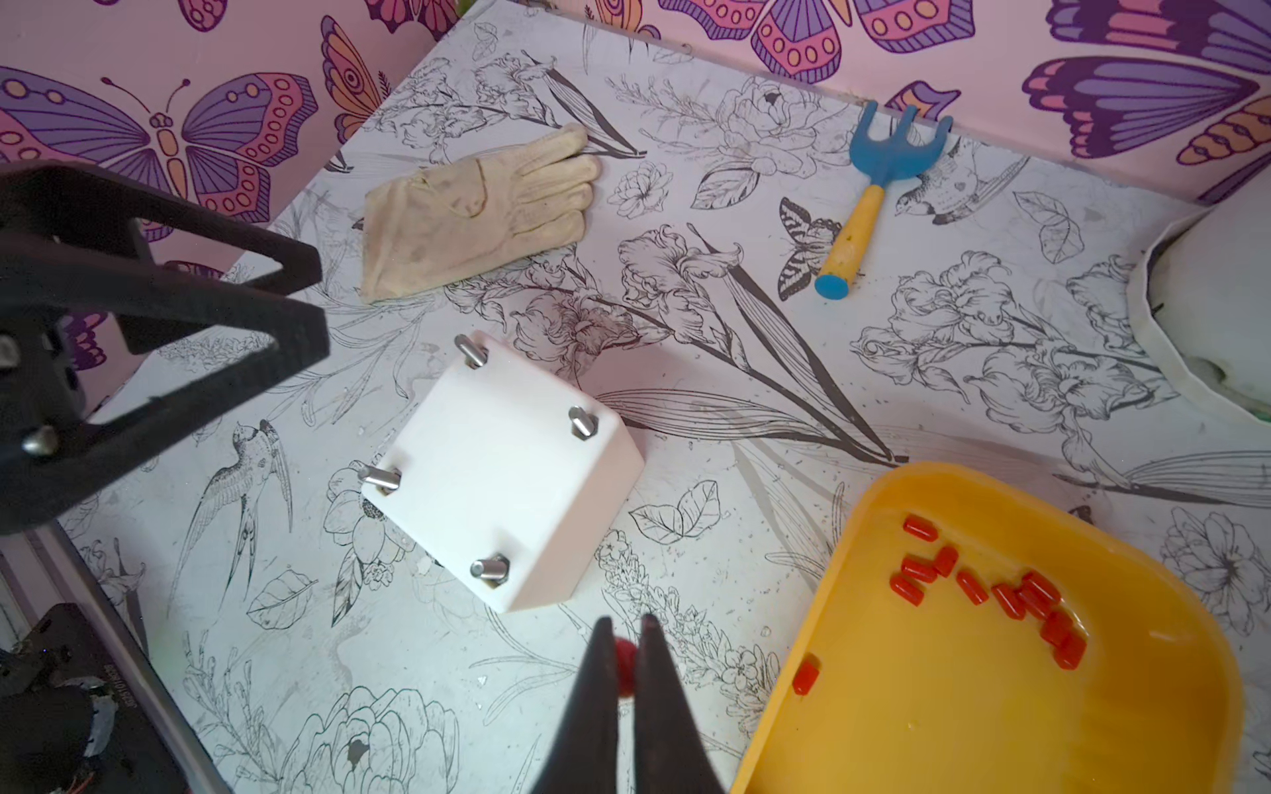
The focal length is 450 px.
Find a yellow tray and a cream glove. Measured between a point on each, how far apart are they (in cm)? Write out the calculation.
Yellow tray: pixel (962, 721), depth ≈ 25.4 cm
Cream glove: pixel (480, 206), depth ≈ 44.2 cm
Offset across the image ≈ 48.0 cm
Depth offset = 44.2 - 25.4 = 18.8 cm
Total distance = √(offset across the image² + depth offset²) = √(48.0² + 18.8²) = 51.6 cm
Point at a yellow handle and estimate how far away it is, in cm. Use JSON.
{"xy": [866, 200], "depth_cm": 36.2}
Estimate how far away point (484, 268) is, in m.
0.42
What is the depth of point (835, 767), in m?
0.26
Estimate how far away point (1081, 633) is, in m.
0.26
